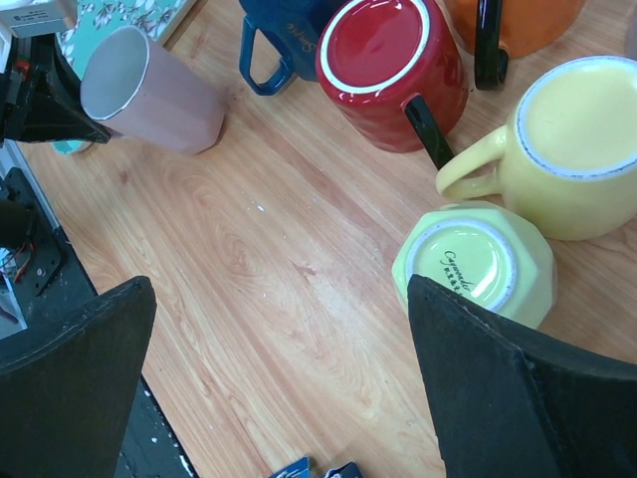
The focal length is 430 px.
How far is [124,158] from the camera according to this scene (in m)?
0.480

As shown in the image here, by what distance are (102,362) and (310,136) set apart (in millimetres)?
300

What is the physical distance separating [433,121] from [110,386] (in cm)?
22.9

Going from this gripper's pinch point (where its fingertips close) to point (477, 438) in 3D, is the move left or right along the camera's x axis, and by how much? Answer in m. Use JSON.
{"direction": "right", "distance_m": 0.055}

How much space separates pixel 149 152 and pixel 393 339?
32.9 centimetres

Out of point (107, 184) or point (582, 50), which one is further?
point (107, 184)

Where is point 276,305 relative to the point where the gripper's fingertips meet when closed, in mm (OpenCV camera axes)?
(-18, 40, 217)

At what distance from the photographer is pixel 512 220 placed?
0.661 ft

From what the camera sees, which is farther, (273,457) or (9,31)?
(273,457)

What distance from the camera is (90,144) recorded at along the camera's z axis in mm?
512

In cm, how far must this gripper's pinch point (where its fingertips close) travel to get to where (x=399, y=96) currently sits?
16.4

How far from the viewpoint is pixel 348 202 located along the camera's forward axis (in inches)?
13.78

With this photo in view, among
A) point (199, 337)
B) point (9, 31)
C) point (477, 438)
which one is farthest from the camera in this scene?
point (199, 337)

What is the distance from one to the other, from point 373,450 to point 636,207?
224mm

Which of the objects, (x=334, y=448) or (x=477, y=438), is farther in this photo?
(x=334, y=448)

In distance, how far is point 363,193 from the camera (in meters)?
0.345

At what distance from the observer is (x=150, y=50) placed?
32.9 centimetres

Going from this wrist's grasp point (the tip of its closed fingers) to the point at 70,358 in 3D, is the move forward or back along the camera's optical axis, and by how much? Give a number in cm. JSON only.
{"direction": "back", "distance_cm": 6.0}

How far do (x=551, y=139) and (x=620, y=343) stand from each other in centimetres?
14.1

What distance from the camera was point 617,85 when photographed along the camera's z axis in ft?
0.628

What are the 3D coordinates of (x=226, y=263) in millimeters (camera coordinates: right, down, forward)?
(-87, 23, 394)

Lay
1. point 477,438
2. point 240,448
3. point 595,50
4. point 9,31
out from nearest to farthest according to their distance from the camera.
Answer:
point 477,438, point 9,31, point 595,50, point 240,448

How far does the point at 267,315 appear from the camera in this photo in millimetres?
368

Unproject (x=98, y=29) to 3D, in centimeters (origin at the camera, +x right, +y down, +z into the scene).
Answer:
(-28.9, -27.5, 53.2)

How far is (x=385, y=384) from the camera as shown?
1.040 feet

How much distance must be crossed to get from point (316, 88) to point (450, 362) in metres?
0.315

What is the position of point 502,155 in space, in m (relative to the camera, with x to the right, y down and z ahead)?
(0.092, -0.042, 0.224)
